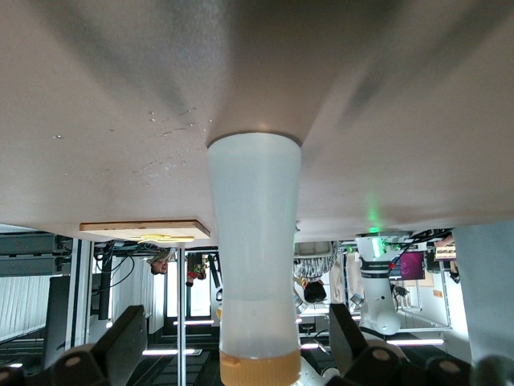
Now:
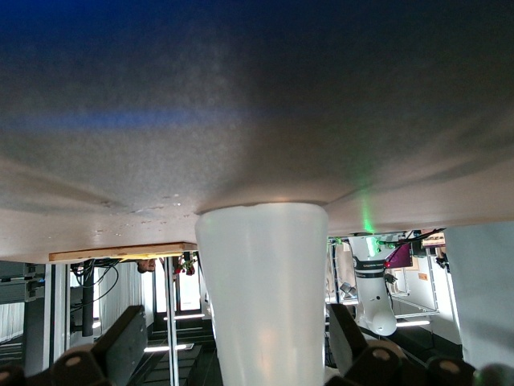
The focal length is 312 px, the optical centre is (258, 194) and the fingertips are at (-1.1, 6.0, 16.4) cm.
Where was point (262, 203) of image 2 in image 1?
[252, 132]
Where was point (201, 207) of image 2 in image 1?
[208, 136]
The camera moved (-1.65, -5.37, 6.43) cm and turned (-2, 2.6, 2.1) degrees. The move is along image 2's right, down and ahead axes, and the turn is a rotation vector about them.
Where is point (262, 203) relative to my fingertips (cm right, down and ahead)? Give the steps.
In image 1: (252, 132)
Lens distortion: small
Without the rotation = (252, 132) rotated by (2, -2.6, -2.1) degrees = (235, 121)
Shift in y = 121 - 203 = -82 px
Pixels from centre = 121 - 194 = -73 px
Depth = (focal length * move down - pixels from centre * move ahead) / shift = (312 * (-5.37) - (-73) * 6.43) / (-82) = (-1675.44 - (-469.39)) / (-82) = -1206.05 / (-82) = 14.7 cm
Right of the camera = (x - centre x) * depth / focal length = (262 - 258) * 14.7 / 312 = 0.2 cm
Down from the camera = (y - centre y) * depth / focal length = (203 - 194) * 14.7 / 312 = 0.4 cm
Offset = (right, down, depth) - fingertips = (0.2, 0.4, 14.7) - (-1.1, 6.0, 16.4) = (1.3, -5.6, -1.7) cm
Between the fingers? no
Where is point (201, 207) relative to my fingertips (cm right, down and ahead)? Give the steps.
In image 1: (208, 136)
Lens distortion: small
Without the rotation = (208, 136) rotated by (2, -2.6, -2.1) degrees = (191, 126)
Shift in y = 126 - 207 = -81 px
Pixels from centre = 126 - 194 = -68 px
Depth = (focal length * move down - pixels from centre * move ahead) / shift = (312 * (-5.37) - (-68) * 6.43) / (-81) = (-1675.44 - (-437.24)) / (-81) = -1238.2 / (-81) = 15.3 cm
Right of the camera = (x - centre x) * depth / focal length = (201 - 258) * 15.3 / 312 = -2.8 cm
Down from the camera = (y - centre y) * depth / focal length = (207 - 194) * 15.3 / 312 = 0.6 cm
Offset = (right, down, depth) - fingertips = (-2.8, 0.6, 15.3) - (-1.1, 6.0, 16.4) = (-1.7, -5.4, -1.1) cm
Between the fingers? no
